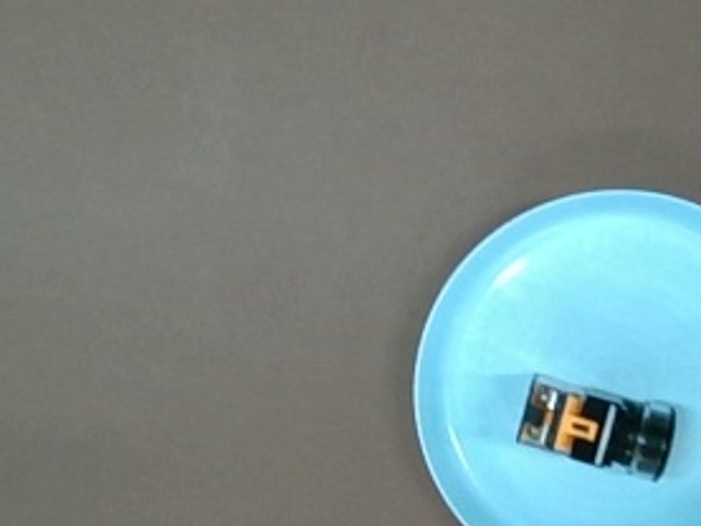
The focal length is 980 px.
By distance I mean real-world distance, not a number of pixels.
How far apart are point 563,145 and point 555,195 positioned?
0.024m

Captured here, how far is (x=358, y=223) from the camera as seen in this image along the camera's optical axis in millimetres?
478

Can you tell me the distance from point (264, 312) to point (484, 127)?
140mm

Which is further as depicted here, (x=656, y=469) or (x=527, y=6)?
(x=527, y=6)

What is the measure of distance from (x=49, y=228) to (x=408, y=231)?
18.3 cm

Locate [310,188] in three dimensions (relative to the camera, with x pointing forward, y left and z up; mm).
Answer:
(484, 18, 36)

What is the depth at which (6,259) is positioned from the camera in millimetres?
519

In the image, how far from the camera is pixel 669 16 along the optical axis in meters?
0.446

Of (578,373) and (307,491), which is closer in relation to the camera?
(578,373)

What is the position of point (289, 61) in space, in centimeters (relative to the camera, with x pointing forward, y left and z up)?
(48.6, 2.8, 9.7)

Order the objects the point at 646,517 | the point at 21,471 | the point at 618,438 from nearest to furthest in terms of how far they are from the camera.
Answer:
the point at 618,438 → the point at 646,517 → the point at 21,471

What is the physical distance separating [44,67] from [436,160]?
0.672 feet

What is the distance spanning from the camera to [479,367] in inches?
18.13

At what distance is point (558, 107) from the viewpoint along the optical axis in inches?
18.00

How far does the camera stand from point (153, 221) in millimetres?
502

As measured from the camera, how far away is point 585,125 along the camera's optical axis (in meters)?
0.454

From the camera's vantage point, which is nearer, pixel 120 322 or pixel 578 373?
pixel 578 373

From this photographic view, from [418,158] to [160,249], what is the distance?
13.7 cm

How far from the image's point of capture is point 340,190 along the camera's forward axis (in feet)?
1.576

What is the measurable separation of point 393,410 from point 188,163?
158mm

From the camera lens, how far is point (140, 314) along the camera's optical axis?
0.503 metres

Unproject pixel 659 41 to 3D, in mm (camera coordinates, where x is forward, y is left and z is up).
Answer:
(447, -143, 103)

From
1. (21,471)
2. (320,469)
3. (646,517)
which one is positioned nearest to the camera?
(646,517)
